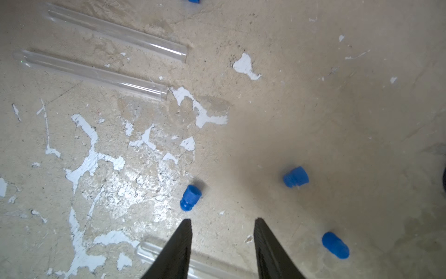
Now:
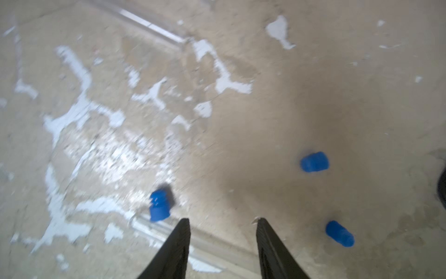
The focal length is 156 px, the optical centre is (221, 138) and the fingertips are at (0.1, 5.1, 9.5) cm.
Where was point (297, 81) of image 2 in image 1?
[268, 105]
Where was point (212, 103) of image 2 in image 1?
[194, 137]
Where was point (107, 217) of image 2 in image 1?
[118, 247]
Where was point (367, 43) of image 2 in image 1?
[331, 58]
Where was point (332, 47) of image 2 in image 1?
[297, 69]
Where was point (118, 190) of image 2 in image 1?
[125, 223]
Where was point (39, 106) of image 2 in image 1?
[62, 162]
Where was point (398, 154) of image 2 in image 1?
[388, 156]
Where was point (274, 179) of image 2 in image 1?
[261, 197]
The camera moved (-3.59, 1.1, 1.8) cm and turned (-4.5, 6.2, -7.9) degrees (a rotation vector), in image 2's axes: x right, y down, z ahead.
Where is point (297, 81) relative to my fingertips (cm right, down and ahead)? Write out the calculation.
In image 1: (268, 105)
Lens distortion: small
With the camera's turn undone = (268, 105) rotated by (4.5, -6.2, 7.9) degrees = (256, 99)
Disparity in x = 256 - 297 = -41 px
Pixels from centre = 256 - 221 = 35 px
Depth = (focal length · move right - pixels from centre · move ahead) / disparity = (156 · (-3.59) - 35 · 1.8) / (-41) = (-560.04 - 63) / (-41) = -623.04 / (-41) = 15.2 cm
Right of the camera ≈ 7.4 cm
Down from the camera ≈ -5.2 cm
From the fingertips = (right, down, depth) - fingertips = (7.4, -5.2, 15.2) - (0.1, 5.1, 9.5) = (7.3, -10.3, 5.7) cm
Between the fingers? no
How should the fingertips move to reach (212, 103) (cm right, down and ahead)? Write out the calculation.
In image 1: (194, 137)
Lens distortion: small
With the camera's turn undone = (194, 137) rotated by (4.5, -6.2, 7.9) degrees = (177, 120)
Disparity in x = 177 - 212 = -35 px
Pixels from centre = 177 - 221 = -44 px
Depth = (focal length · move right - pixels from centre · move ahead) / disparity = (156 · (-3.59) - (-44) · 1.8) / (-35) = (-560.04 - (-79.2)) / (-35) = -480.84 / (-35) = 13.7 cm
Right of the camera ≈ -0.8 cm
Down from the camera ≈ -2.9 cm
From the fingertips = (right, down, depth) - fingertips = (-0.8, -2.9, 13.7) - (0.1, 5.1, 9.5) = (-0.9, -8.0, 4.2) cm
Between the fingers? no
